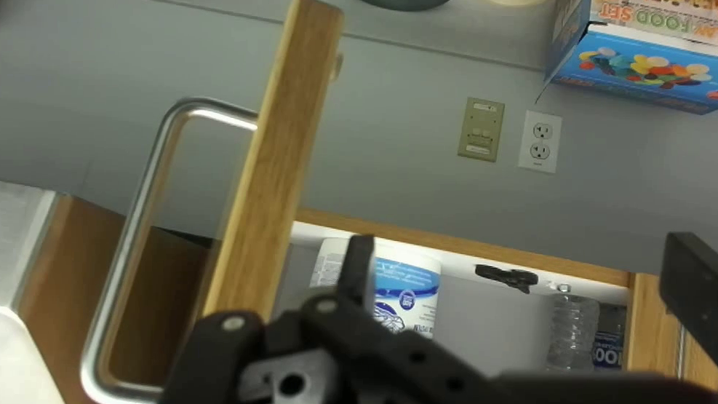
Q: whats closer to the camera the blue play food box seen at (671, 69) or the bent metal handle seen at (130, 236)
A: The bent metal handle.
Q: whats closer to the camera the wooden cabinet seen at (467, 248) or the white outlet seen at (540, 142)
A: The wooden cabinet.
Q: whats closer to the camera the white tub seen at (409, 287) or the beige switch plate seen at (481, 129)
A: The white tub.
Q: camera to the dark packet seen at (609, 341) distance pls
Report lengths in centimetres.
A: 75.6 cm.
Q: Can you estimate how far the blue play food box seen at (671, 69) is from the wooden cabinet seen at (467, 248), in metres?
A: 0.447 m.
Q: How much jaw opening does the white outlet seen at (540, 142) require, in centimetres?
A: 7.3 cm.
